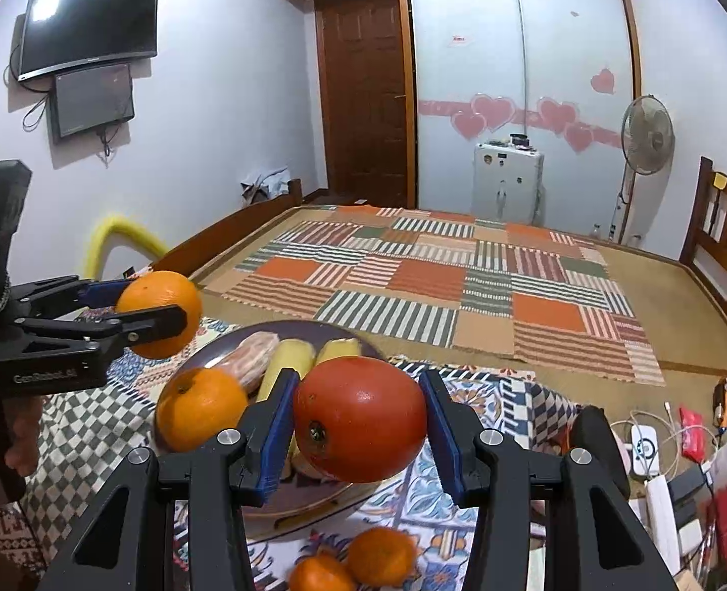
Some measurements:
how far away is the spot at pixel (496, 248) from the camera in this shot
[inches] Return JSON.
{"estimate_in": 36.4}
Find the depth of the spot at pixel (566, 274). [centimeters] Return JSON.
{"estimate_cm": 77.7}
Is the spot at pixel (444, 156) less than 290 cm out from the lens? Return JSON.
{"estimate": true}
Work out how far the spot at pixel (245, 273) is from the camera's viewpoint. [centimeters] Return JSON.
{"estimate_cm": 86.1}
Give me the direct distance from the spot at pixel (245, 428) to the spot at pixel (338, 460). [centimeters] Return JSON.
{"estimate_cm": 3.1}
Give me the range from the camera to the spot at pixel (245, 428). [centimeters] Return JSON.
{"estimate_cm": 8.0}
